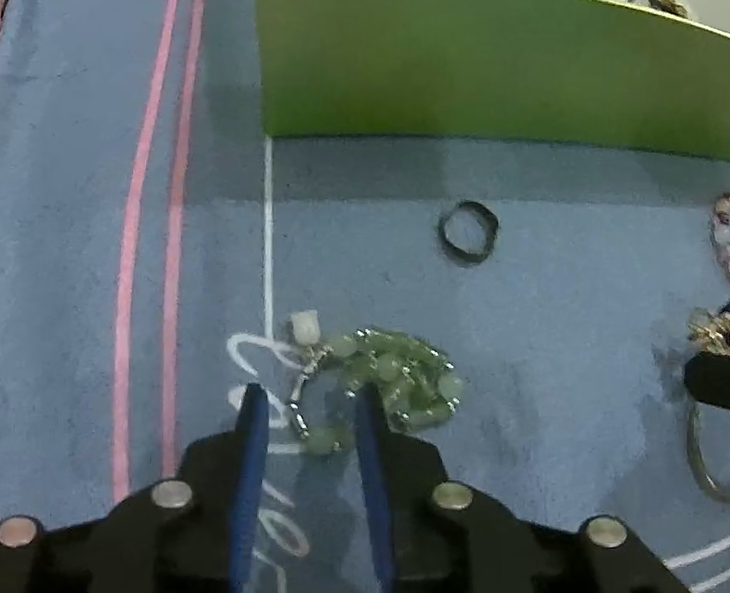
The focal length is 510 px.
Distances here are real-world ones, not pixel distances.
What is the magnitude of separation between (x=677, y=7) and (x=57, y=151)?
13.14 inches

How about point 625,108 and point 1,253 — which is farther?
point 625,108

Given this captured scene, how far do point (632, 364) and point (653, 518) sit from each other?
5.4 cm

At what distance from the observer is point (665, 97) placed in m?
0.158

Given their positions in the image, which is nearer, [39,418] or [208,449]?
[208,449]

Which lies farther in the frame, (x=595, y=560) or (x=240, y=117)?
(x=240, y=117)

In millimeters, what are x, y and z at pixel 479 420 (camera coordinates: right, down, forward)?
(34, 36, 146)

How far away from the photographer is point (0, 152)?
150 mm

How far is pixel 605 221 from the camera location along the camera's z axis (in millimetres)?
177

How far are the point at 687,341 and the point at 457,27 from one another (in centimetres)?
13.8

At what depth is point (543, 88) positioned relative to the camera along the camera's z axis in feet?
0.502

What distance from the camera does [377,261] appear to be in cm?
15.9

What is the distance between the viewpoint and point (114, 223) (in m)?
0.150

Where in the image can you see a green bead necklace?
(392,381)

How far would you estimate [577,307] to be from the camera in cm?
16.3

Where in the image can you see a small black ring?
(467, 231)

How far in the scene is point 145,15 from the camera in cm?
18.4

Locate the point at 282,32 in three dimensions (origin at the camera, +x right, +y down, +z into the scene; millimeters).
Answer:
(-21, -70, 123)

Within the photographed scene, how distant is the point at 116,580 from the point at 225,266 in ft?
0.354
